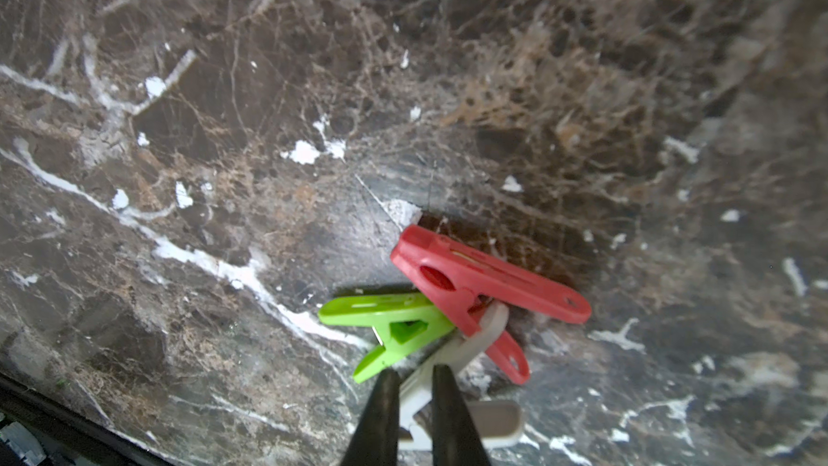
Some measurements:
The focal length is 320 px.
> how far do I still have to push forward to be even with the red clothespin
0.9 centimeters
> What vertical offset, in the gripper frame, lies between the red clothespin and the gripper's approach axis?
3.2 centimeters up
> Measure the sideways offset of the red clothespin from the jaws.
1.0 centimeters right
